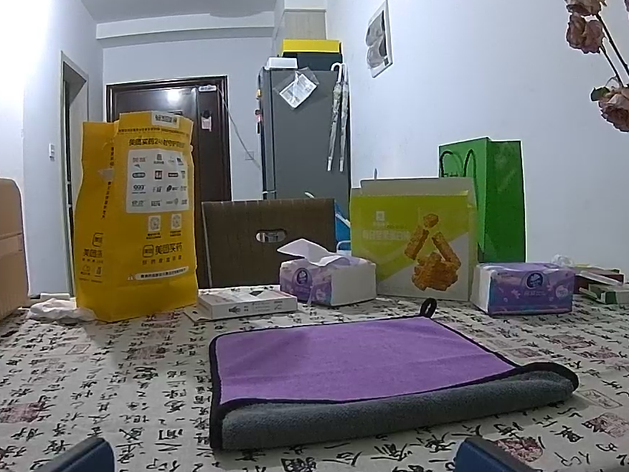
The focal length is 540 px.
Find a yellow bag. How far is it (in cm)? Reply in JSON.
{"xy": [135, 261], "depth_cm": 75.6}
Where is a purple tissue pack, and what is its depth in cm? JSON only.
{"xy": [502, 287], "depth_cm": 69.3}
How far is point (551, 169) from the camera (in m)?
1.24
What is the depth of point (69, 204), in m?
3.71
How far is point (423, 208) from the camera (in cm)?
82.0
